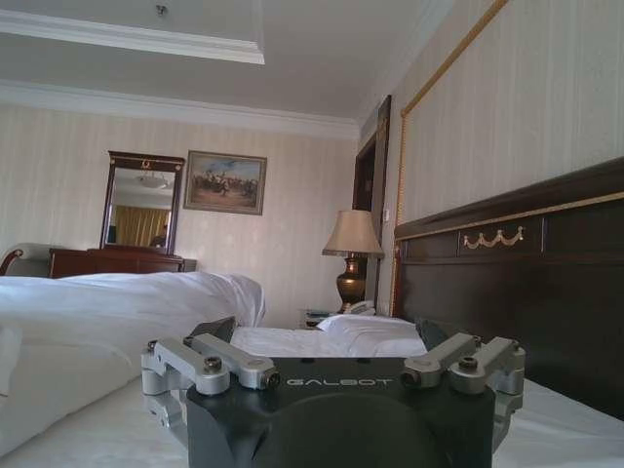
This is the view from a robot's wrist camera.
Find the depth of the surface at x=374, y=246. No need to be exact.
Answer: 2.5 metres
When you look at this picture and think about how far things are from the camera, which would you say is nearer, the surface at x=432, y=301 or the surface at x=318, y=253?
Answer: the surface at x=432, y=301
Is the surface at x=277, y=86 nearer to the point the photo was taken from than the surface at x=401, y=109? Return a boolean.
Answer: false
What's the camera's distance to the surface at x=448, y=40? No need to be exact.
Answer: 1.8 metres
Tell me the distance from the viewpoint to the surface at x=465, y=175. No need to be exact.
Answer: 1.5 metres
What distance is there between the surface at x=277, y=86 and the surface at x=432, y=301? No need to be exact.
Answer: 2.4 metres
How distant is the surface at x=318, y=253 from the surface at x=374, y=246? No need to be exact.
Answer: 1.3 metres
